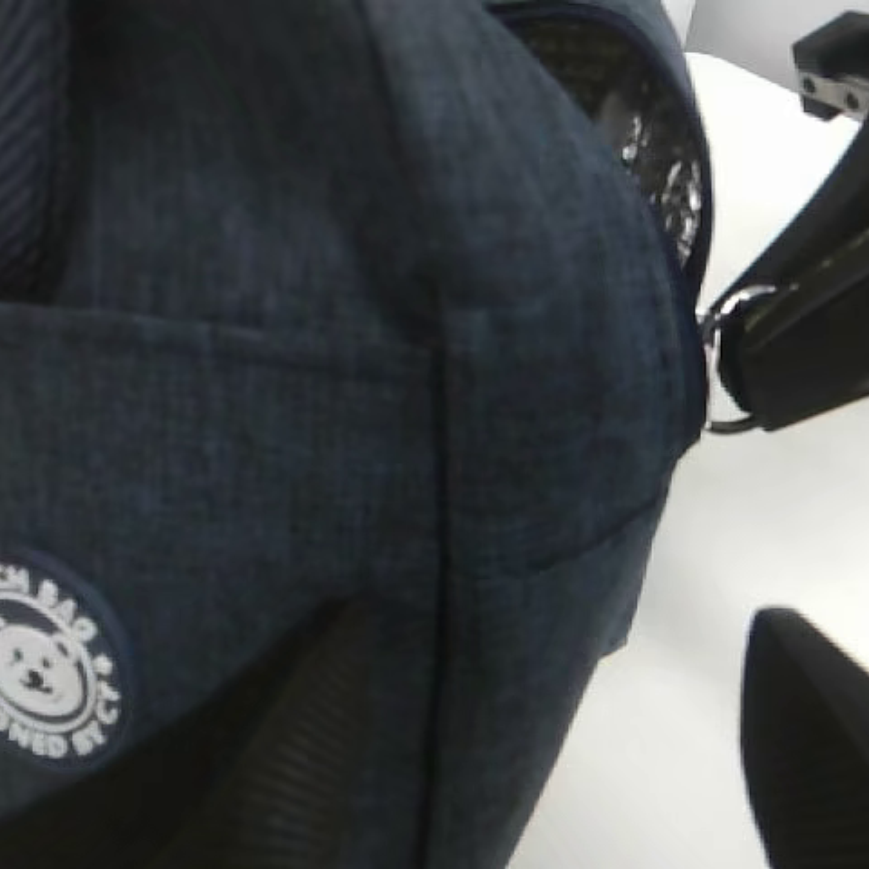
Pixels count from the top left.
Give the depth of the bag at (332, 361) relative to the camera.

Roughly 4 inches from the viewpoint.

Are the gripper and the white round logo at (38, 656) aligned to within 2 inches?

Nope.

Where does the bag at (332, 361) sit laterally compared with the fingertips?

1 inch to the left, more or less.

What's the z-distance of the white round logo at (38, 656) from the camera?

5 inches or so.

